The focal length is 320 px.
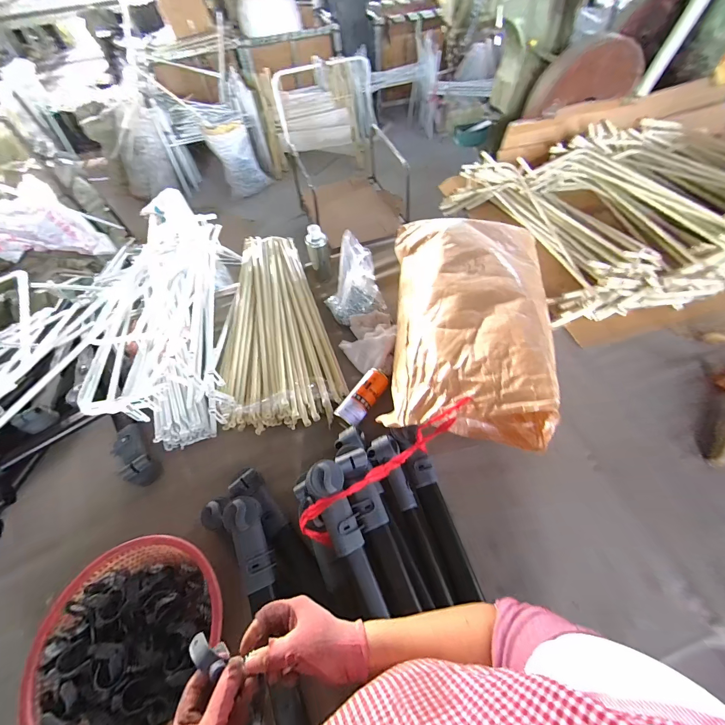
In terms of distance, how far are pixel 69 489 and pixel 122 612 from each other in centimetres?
35.2

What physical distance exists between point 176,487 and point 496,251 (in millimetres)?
1002

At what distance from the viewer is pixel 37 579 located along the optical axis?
2.187 ft

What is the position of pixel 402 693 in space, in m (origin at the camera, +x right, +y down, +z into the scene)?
(0.033, 0.272, 0.263)

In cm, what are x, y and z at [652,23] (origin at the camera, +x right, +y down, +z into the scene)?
(138.3, -161.4, 152.5)

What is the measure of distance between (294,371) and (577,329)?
80.4cm

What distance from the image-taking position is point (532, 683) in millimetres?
220

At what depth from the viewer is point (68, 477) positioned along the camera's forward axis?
76.2 centimetres

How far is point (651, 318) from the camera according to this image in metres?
0.935

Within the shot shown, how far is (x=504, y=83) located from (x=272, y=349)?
1.499m

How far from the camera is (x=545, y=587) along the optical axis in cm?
61.4

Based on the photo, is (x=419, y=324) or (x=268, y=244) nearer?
(x=419, y=324)

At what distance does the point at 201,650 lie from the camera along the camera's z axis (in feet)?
1.224

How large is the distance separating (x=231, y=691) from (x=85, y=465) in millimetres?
691

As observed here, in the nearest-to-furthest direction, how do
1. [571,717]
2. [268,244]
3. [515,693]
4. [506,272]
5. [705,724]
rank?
[705,724] → [571,717] → [515,693] → [506,272] → [268,244]

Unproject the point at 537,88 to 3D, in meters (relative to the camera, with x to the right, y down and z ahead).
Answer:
(0.660, -1.032, 1.205)

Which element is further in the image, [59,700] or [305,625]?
[59,700]

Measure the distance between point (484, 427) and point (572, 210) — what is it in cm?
90.3

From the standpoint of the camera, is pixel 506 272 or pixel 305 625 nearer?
pixel 305 625

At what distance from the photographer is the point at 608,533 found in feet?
2.140

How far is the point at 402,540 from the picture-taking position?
628mm

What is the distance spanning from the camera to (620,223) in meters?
1.200

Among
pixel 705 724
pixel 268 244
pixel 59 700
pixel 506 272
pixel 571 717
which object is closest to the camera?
pixel 705 724
